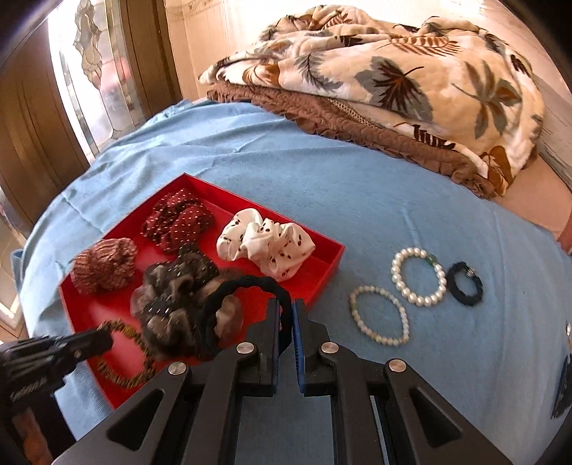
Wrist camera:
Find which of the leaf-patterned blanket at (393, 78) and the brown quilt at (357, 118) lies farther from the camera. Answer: The brown quilt is further away.
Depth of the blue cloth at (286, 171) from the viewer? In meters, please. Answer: Roughly 0.320 m from the viewpoint.
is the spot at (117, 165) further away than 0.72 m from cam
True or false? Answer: false
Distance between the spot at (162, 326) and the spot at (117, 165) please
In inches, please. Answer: The distance is about 17.7 in.
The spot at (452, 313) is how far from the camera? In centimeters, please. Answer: It's 17.1 cm away.
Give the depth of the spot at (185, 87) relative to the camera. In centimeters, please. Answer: Around 85.2 cm.
